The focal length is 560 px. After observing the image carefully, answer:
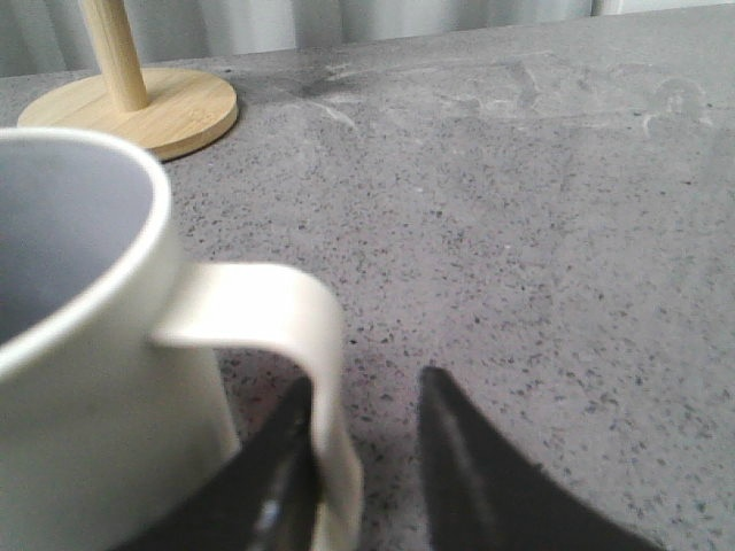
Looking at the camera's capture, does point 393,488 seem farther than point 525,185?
No

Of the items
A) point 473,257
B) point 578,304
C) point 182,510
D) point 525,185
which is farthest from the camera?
point 525,185

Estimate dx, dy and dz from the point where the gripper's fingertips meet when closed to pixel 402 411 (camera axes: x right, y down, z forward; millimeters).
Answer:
(8, 12, 49)

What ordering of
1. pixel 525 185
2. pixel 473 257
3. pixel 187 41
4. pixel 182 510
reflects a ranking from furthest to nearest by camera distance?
pixel 187 41, pixel 525 185, pixel 473 257, pixel 182 510

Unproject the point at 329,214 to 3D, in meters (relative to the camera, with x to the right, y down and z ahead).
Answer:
(-0.020, -0.023, 0.261)

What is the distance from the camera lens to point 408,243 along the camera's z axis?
0.783 feet

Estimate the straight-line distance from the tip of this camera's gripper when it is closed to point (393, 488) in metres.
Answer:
0.039

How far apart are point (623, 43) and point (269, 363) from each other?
40.0 cm

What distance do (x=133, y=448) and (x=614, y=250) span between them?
0.640 ft

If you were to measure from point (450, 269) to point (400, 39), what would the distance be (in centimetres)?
33.7

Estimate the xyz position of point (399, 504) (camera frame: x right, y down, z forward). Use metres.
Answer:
(0.007, 0.060, 0.142)

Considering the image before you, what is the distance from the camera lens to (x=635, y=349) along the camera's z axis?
18.3 centimetres

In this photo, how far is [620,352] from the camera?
0.597ft

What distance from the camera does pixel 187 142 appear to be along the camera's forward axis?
31.9 cm

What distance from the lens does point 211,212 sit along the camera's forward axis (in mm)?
269

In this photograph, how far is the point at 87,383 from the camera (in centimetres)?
7.7

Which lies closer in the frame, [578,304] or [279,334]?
[279,334]

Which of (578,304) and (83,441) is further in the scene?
(578,304)

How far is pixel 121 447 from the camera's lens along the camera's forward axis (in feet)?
0.287

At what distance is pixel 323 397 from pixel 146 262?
33 millimetres

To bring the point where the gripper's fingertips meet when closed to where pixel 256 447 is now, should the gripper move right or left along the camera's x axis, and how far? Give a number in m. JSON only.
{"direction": "left", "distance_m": 0.018}

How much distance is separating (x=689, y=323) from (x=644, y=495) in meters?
0.074

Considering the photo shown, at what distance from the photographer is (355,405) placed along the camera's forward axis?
0.169 m

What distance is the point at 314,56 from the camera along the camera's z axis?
46.8 cm

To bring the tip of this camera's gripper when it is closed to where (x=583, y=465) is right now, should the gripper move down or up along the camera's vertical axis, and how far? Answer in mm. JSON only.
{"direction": "down", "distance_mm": 21}

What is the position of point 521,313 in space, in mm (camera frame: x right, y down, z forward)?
(53, 18, 199)
